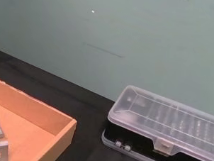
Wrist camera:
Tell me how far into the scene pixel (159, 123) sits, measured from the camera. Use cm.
36.4
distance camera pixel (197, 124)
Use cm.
38.2
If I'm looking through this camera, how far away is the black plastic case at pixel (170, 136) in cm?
34.7
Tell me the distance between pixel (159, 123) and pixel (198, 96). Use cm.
36.5
